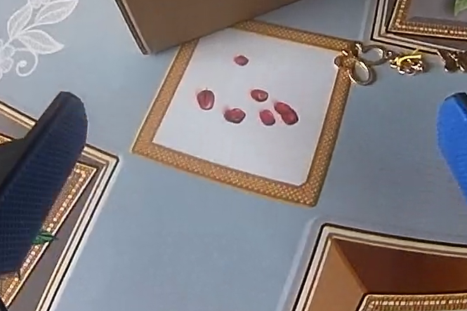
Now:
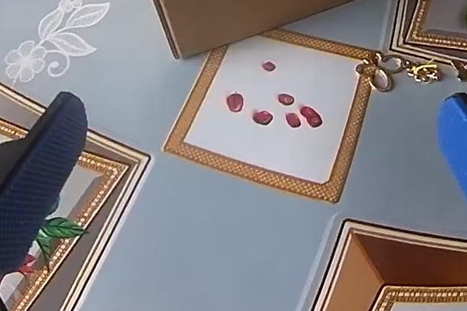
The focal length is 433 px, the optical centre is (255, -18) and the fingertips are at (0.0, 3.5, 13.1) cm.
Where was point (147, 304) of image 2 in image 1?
out of view
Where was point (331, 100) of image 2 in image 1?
[308, 95]
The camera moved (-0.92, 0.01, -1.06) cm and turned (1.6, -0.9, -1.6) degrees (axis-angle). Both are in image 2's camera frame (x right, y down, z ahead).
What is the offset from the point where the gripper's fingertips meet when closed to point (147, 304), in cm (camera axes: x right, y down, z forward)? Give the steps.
In image 1: out of view, so can't triangulate
Estimated depth ≈ 11.2 cm
Right of the camera ≈ -3.6 cm
Down from the camera ≈ 10.8 cm
Offset = (right, down, depth) − fingertips = (-3.6, 10.8, 11.2) − (0.0, 3.5, 13.1) = (-3.6, 7.3, -1.9) cm
If I closed now, would that point be between the fingertips? no
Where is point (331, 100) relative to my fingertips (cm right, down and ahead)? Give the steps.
In image 1: (308, 95)
Lens distortion: too large to triangulate
Estimated depth ≈ 16.3 cm
Right of the camera ≈ 3.0 cm
Down from the camera ≈ 4.6 cm
Offset = (right, down, depth) − fingertips = (3.0, 4.6, 16.3) − (0.0, 3.5, 13.1) = (3.0, 1.1, 3.2) cm
If I closed now, would that point be between the fingertips? no
